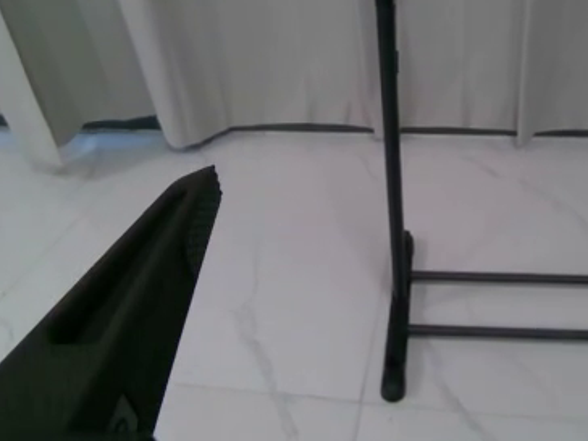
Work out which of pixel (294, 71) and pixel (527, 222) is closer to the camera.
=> pixel (527, 222)
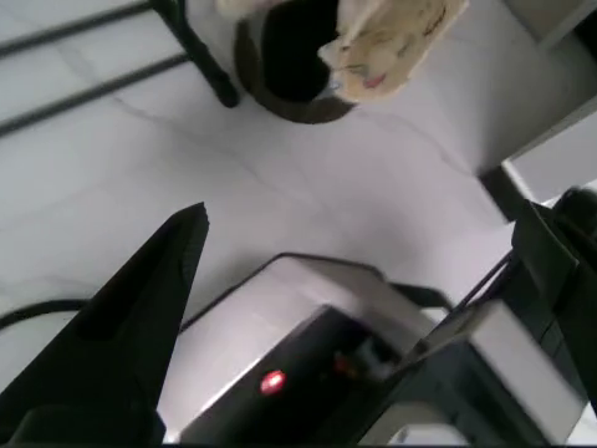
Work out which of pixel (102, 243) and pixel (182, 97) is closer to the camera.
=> pixel (102, 243)
